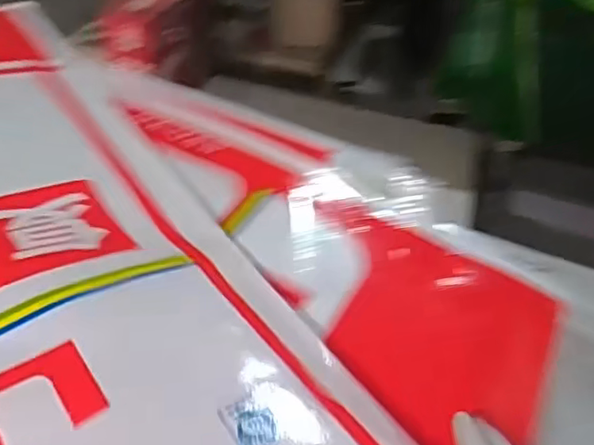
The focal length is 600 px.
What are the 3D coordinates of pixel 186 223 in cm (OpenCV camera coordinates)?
(-10.1, 0.0, 56.4)

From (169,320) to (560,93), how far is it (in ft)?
5.450

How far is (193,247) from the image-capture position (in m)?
0.539

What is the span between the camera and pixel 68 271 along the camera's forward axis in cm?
48.7

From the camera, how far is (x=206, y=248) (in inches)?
21.28

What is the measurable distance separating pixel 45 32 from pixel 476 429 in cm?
75.4

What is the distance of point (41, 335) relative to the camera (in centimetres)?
43.7

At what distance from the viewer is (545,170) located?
1911 mm

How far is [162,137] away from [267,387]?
366 millimetres

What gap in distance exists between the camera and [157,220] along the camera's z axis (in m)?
0.562

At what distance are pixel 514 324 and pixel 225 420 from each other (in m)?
0.274

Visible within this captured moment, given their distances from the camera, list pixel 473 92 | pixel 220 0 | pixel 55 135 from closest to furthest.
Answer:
pixel 55 135, pixel 473 92, pixel 220 0

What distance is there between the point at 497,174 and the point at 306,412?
1303 mm

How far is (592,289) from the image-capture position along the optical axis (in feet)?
2.039

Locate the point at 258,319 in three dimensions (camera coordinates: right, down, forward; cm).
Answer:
(-2.9, 7.4, 47.3)

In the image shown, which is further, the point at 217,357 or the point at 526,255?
the point at 526,255

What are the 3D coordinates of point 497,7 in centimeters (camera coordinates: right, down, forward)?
(50.9, -54.7, 147.1)

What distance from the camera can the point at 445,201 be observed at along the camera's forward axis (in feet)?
4.625

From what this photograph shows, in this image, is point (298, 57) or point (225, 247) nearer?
point (225, 247)

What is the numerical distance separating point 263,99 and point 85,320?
1.400 m

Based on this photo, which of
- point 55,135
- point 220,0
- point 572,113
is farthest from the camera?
point 220,0

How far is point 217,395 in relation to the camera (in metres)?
0.411

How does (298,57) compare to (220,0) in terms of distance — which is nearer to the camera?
(298,57)
